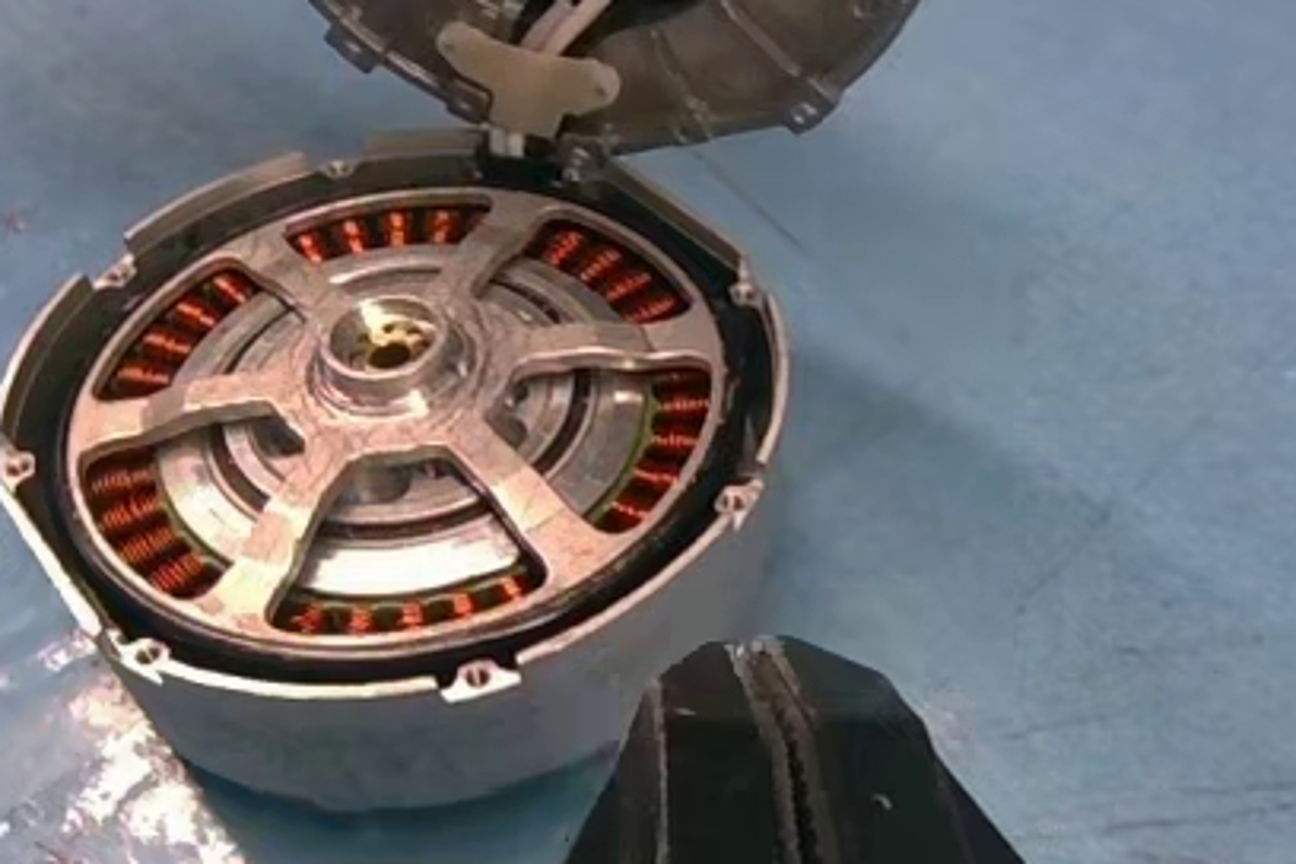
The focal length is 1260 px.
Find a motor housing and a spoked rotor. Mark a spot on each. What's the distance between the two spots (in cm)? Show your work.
Motor housing: at (341, 732), depth: about 13.0 cm
Spoked rotor: at (398, 433), depth: about 14.9 cm
Offset in the image plane: about 3.3 cm
Depth offset = 14.9 - 13.0 = 1.9 cm
Straight-line distance = sqrt(offset in the image plane^2 + depth offset^2) = sqrt(3.3^2 + 1.9^2) = 3.8 cm
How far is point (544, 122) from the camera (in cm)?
17.2
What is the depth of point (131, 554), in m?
0.141
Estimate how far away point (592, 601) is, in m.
0.136
